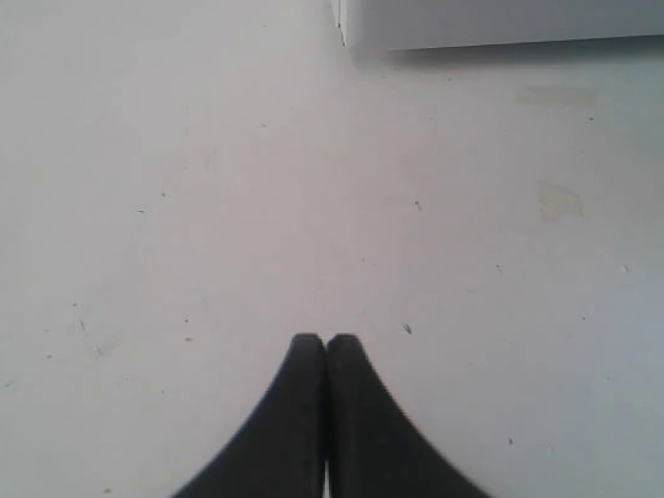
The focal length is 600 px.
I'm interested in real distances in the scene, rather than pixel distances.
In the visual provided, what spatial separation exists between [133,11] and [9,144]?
174mm

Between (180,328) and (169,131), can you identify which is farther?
(169,131)

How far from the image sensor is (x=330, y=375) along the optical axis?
9.8 cm

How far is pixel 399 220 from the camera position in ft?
0.995

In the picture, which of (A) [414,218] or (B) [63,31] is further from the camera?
(B) [63,31]

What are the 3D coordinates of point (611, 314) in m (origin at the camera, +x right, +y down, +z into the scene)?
(0.120, 0.028, 0.267)

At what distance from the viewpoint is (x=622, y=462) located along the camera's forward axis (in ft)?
0.726

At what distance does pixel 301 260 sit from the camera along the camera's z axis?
0.281 metres

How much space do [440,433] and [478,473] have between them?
0.018 metres

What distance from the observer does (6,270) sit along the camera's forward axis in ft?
0.888

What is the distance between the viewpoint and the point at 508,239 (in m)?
0.297

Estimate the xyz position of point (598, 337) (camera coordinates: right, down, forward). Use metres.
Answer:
(0.110, 0.036, 0.259)

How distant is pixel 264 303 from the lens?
0.863ft

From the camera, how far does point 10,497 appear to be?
20.4 cm

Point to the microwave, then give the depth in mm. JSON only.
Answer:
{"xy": [344, 11], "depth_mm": 365}

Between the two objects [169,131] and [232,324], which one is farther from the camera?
[169,131]

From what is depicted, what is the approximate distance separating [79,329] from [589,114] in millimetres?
313

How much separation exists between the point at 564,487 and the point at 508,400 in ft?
0.113
